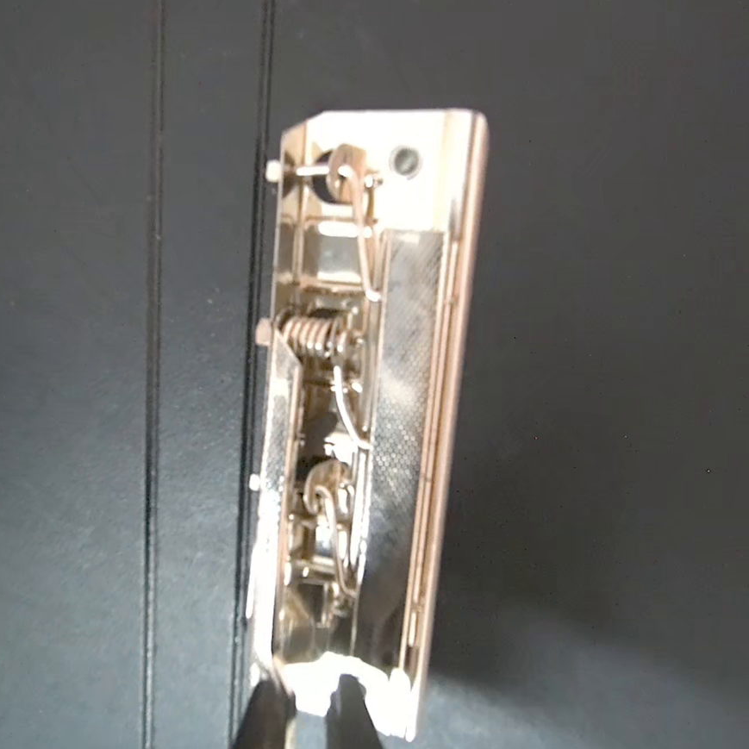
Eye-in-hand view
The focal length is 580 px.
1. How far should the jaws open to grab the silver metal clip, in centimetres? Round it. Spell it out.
Four centimetres.
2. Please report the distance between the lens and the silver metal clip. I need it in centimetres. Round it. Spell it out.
Ten centimetres.
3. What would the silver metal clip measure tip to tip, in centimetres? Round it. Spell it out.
Ten centimetres.
